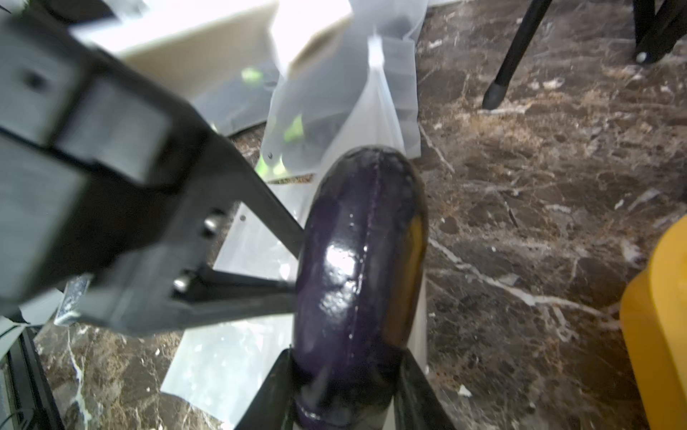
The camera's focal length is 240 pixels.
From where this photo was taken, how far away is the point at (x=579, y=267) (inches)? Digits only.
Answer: 6.8
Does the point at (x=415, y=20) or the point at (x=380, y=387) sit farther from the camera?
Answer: point at (x=415, y=20)
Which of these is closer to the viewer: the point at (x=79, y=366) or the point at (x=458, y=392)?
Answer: point at (x=458, y=392)
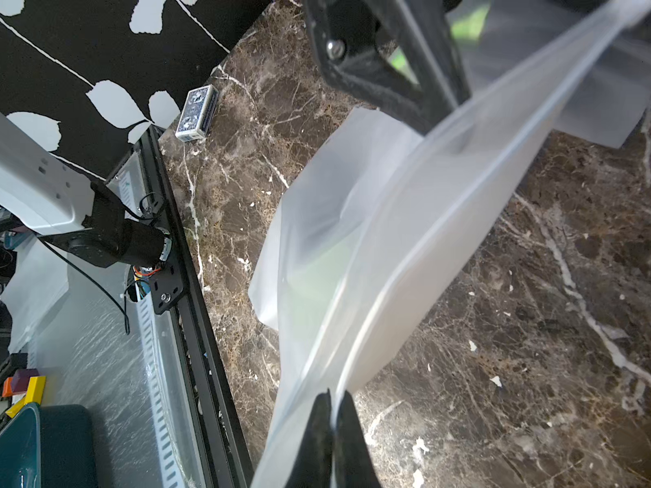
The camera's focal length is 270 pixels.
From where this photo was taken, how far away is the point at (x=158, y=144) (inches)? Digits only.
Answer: 22.4
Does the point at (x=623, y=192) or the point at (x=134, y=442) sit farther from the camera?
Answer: point at (x=134, y=442)
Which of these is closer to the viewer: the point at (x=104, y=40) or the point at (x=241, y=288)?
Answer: point at (x=241, y=288)
